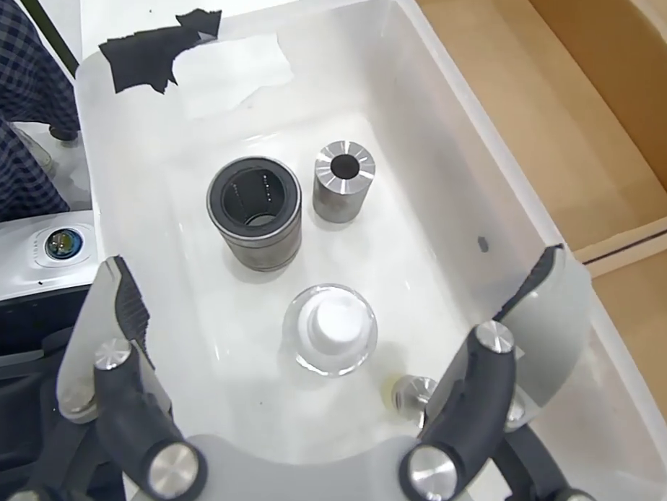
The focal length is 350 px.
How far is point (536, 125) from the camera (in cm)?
28.7
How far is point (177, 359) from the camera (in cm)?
21.9
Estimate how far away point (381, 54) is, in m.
0.238
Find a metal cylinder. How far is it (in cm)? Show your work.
Position in the image: (345, 168)
Edge pixels: (315, 170), (366, 192)
Apparent size = sqrt((366 - 315)**2 + (192 - 170)**2) = 56 px
Physical size ~ 3.5 cm
Depth = focal length * physical size / apparent size = 350 * 3.5 / 56 = 21.9 cm
